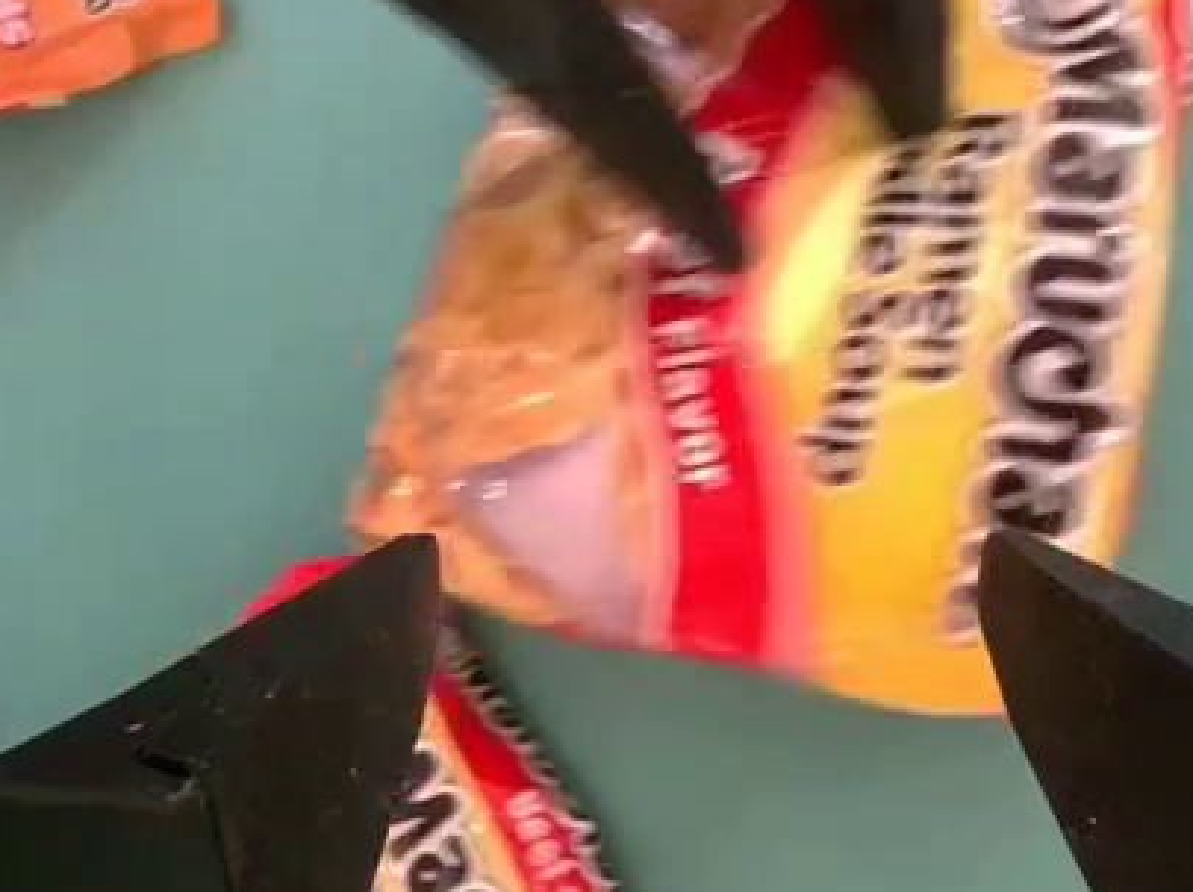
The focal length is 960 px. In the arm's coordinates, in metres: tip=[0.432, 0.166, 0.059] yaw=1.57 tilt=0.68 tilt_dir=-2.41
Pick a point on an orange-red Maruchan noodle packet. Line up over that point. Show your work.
Orange-red Maruchan noodle packet: at (711, 457)
Going straight down, the gripper lands at: (806, 585)
Gap right in the image ≈ -0.013 m
Gap up in the image ≈ 0.018 m
Image right, in the arm's axes = (cos(yaw), sin(yaw)) = (cos(1.57), sin(1.57)) = (0.001, 1.000)
Image up, in the arm's axes = (-sin(yaw), cos(yaw)) = (-1.000, 0.001)
Move = gap right * image right + gap up * image up = -0.013 * (0.001, 1.000) + 0.018 * (-1.000, 0.001) = (-0.018, -0.013) m
Target = tip + move = (0.432, 0.166) + (-0.018, -0.013) = (0.414, 0.153) m
Distance to move = sqrt((-0.018)^2 + (-0.013)^2) = 0.022 m
Already lined up (within 0.02 m)? 0.022 >= 0.02, so no
